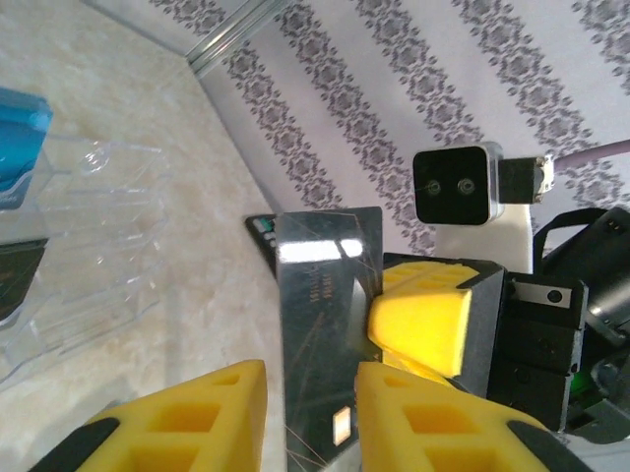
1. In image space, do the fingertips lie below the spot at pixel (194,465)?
no
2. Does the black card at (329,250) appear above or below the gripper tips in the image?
above
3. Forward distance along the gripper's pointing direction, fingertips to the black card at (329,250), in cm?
3.9
